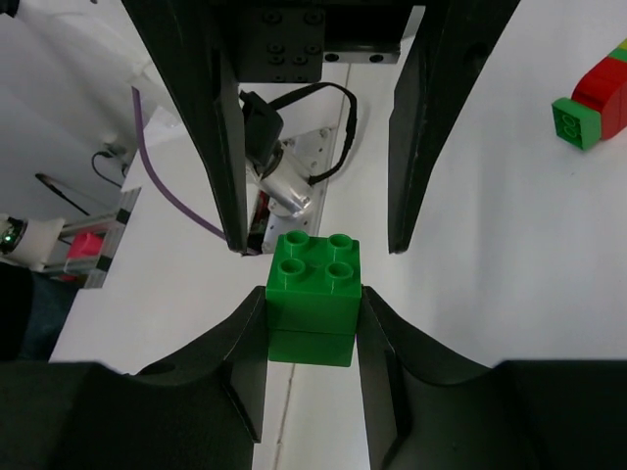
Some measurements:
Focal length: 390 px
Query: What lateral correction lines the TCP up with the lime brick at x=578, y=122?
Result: 0.228 meters right
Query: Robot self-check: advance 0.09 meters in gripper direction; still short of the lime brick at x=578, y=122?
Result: Yes
